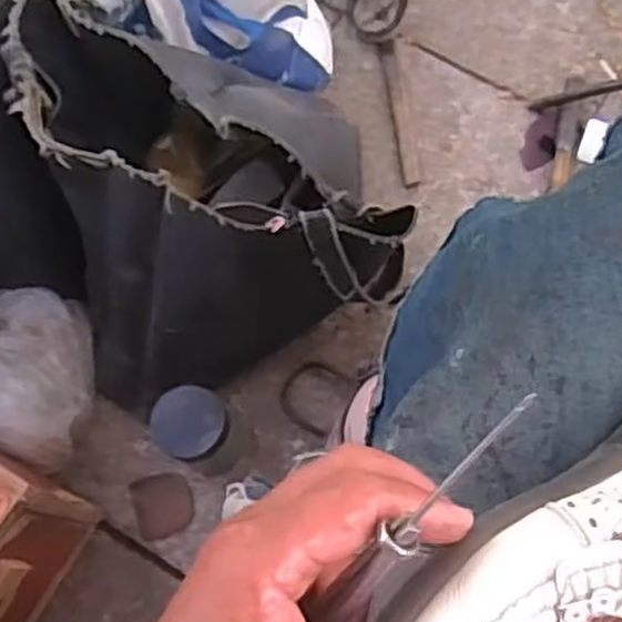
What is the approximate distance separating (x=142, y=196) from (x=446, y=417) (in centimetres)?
34.5

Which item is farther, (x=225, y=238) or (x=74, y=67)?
(x=74, y=67)

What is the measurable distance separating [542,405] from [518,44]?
0.672 m

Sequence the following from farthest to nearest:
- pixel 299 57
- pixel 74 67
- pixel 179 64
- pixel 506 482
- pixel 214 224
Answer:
pixel 299 57 > pixel 74 67 > pixel 179 64 > pixel 214 224 > pixel 506 482

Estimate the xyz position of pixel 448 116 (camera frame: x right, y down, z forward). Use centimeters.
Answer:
(14.8, -20.4, 87.4)

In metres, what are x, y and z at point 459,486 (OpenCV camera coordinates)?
(0.059, 0.070, 0.314)

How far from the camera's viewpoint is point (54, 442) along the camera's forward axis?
734 mm

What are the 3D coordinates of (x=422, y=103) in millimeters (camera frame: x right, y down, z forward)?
(122, -218, 881)

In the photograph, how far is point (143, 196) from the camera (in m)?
0.604

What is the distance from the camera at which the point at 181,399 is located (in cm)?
71.0

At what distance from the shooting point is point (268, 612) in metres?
0.216

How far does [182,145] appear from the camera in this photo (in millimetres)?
764

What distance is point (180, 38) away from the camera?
2.508 feet

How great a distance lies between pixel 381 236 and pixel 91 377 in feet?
1.064

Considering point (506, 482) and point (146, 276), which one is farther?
point (146, 276)

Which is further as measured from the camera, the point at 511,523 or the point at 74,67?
the point at 74,67

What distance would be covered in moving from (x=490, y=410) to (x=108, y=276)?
16.88 inches

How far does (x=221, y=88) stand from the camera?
0.665m

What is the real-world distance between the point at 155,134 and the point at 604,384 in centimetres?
57.0

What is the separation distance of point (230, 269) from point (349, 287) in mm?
93

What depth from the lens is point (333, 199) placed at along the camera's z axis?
0.607 metres

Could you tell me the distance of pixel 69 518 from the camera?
665 mm

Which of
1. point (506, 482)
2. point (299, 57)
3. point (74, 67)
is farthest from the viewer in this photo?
point (299, 57)
